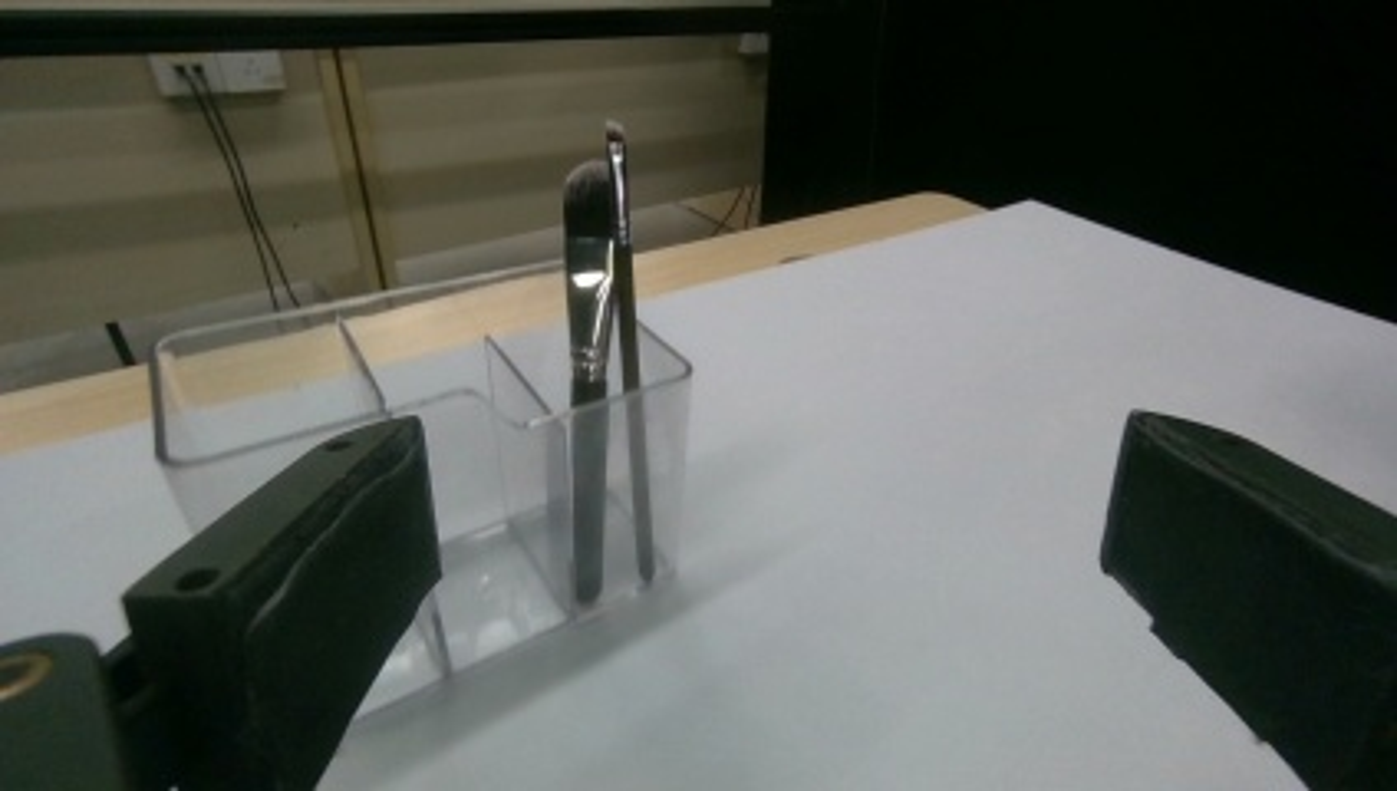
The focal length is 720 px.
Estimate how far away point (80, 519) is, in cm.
25.9
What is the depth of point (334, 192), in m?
1.29
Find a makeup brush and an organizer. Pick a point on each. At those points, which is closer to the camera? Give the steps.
Makeup brush: pixel (588, 182), depth ≈ 22.3 cm
Organizer: pixel (265, 383), depth ≈ 19.0 cm
Comparison: 19.0 < 22.3
Answer: organizer
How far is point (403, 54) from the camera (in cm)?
126.3
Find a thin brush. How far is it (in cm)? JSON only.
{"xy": [624, 255], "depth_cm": 22.3}
